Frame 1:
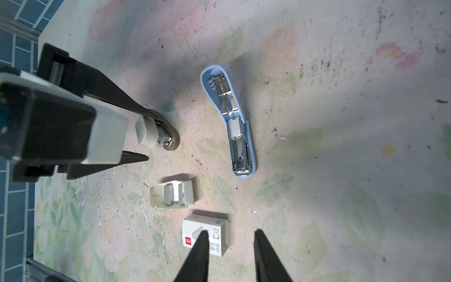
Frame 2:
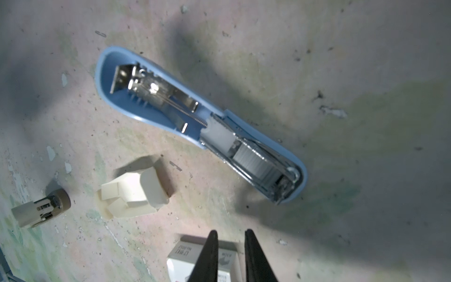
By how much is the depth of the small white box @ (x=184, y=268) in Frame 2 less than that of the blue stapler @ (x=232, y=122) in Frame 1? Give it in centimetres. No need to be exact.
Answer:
5
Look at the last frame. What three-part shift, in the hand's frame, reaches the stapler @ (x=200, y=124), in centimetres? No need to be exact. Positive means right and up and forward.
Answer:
[-2, +6, +3]
